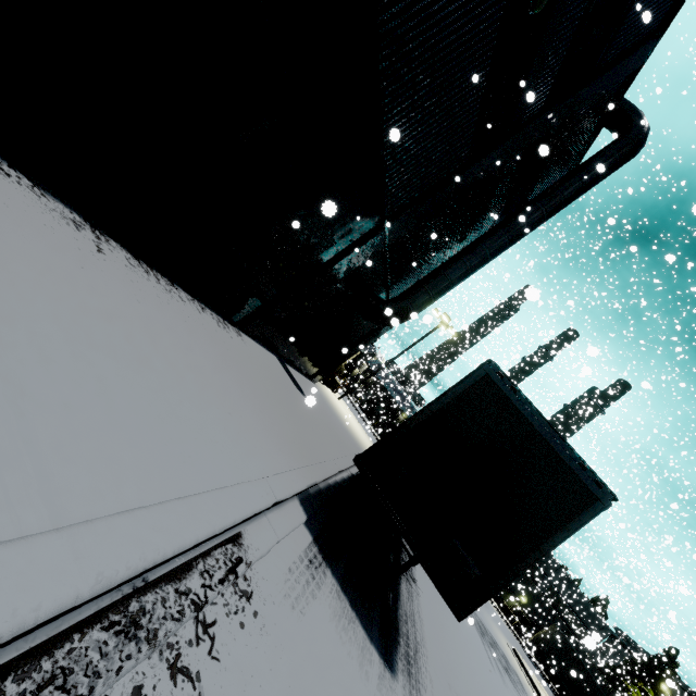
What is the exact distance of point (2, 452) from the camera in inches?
70.3

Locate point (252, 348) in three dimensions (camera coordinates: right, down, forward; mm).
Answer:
(-2566, 15, 9383)

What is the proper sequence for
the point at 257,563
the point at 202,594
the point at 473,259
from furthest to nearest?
1. the point at 473,259
2. the point at 257,563
3. the point at 202,594

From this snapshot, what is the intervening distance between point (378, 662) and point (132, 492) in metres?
4.40

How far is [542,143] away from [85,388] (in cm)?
1477

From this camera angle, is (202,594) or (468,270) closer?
(202,594)

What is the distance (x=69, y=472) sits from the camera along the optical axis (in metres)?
2.04

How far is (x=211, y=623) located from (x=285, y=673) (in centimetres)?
94

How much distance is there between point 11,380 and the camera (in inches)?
82.4

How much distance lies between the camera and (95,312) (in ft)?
11.3

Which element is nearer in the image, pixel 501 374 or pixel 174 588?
pixel 174 588

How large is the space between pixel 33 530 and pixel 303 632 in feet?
9.87

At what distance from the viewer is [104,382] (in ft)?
9.49

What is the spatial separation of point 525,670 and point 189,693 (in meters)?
28.3

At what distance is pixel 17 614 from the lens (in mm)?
1392

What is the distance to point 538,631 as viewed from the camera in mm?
40062

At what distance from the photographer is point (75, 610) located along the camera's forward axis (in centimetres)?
179

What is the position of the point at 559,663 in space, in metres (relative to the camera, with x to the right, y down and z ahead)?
(20.10, 30.01, 33.06)

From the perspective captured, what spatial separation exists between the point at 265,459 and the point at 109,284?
299 centimetres

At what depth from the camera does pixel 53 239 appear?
3.63 meters

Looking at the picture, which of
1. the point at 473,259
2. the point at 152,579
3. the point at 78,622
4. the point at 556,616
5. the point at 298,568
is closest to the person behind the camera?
the point at 78,622

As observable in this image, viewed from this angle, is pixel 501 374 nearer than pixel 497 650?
Yes

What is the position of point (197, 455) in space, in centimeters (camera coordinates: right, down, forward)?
(-149, 106, 344)
